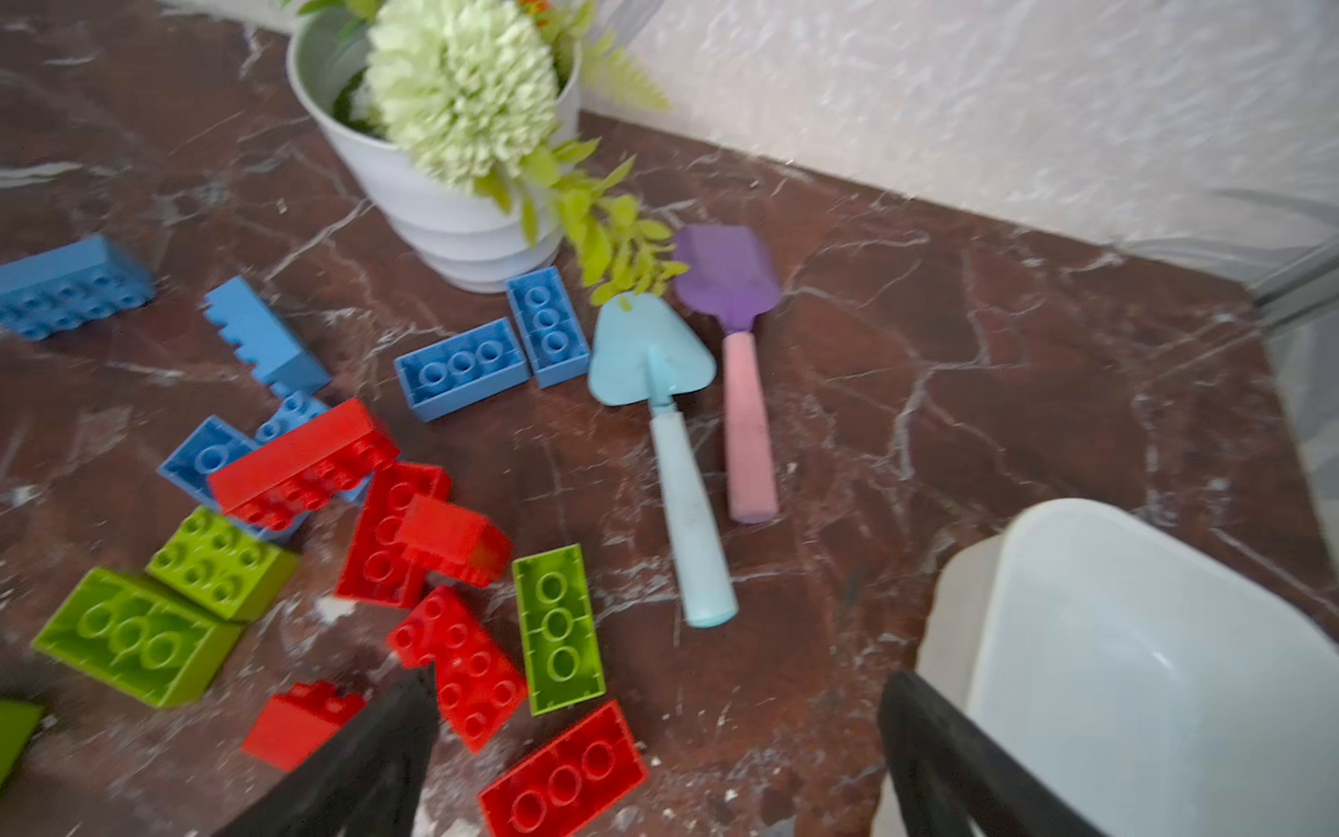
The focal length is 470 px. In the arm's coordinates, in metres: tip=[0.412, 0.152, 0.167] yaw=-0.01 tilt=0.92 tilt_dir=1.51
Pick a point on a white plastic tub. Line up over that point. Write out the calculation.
White plastic tub: at (1137, 669)
Going straight down, the gripper lands at: (623, 675)
Error right in the image ≈ 0.272 m
Error up in the image ≈ 0.001 m
Image right, in the arm's axes = (cos(yaw), sin(yaw)) = (cos(-0.01), sin(-0.01)) = (1.000, -0.010)
Image up, in the arm's axes = (-sin(yaw), cos(yaw)) = (0.010, 1.000)
Move = error right × image right + error up × image up = 0.272 × (1.000, -0.010) + 0.001 × (0.010, 1.000) = (0.272, -0.002) m
Goal = tip + move = (0.412, 0.152) + (0.272, -0.002) = (0.684, 0.150) m
Length of the move = √(0.272² + (-0.002)²) = 0.272 m
Already lined up (within 0.02 m)? 0.272 ≥ 0.02, so no
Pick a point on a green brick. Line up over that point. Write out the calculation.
Green brick: at (565, 672)
Going straight down, the gripper lands at: (623, 675)
Error right in the image ≈ -0.027 m
Error up in the image ≈ 0.002 m
Image right, in the arm's axes = (cos(yaw), sin(yaw)) = (cos(-0.01), sin(-0.01)) = (1.000, -0.010)
Image up, in the arm's axes = (-sin(yaw), cos(yaw)) = (0.010, 1.000)
Move = error right × image right + error up × image up = -0.027 × (1.000, -0.010) + 0.002 × (0.010, 1.000) = (-0.027, 0.002) m
Goal = tip + move = (0.412, 0.152) + (-0.027, 0.002) = (0.385, 0.154) m
Length of the move = √((-0.027)² + 0.002²) = 0.027 m
Already lined up (within 0.02 m)? 0.027 ≥ 0.02, so no
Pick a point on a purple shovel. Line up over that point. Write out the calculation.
Purple shovel: at (732, 289)
Going straight down, the gripper lands at: (623, 675)
Error right in the image ≈ 0.062 m
Error up in the image ≈ 0.201 m
Image right, in the arm's axes = (cos(yaw), sin(yaw)) = (cos(-0.01), sin(-0.01)) = (1.000, -0.010)
Image up, in the arm's axes = (-sin(yaw), cos(yaw)) = (0.010, 1.000)
Move = error right × image right + error up × image up = 0.062 × (1.000, -0.010) + 0.201 × (0.010, 1.000) = (0.064, 0.200) m
Goal = tip + move = (0.412, 0.152) + (0.064, 0.200) = (0.476, 0.352) m
Length of the move = √(0.064² + 0.200²) = 0.210 m
Already lined up (within 0.02 m)? 0.210 ≥ 0.02, so no
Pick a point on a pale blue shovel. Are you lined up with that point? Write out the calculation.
Pale blue shovel: at (653, 361)
Going straight down, the gripper lands at: (623, 675)
Error right in the image ≈ 0.012 m
Error up in the image ≈ 0.150 m
Image right, in the arm's axes = (cos(yaw), sin(yaw)) = (cos(-0.01), sin(-0.01)) = (1.000, -0.010)
Image up, in the arm's axes = (-sin(yaw), cos(yaw)) = (0.010, 1.000)
Move = error right × image right + error up × image up = 0.012 × (1.000, -0.010) + 0.150 × (0.010, 1.000) = (0.013, 0.150) m
Goal = tip + move = (0.412, 0.152) + (0.013, 0.150) = (0.425, 0.302) m
Length of the move = √(0.013² + 0.150²) = 0.151 m
Lined up (within 0.02 m)? 0.151 ≥ 0.02, so no
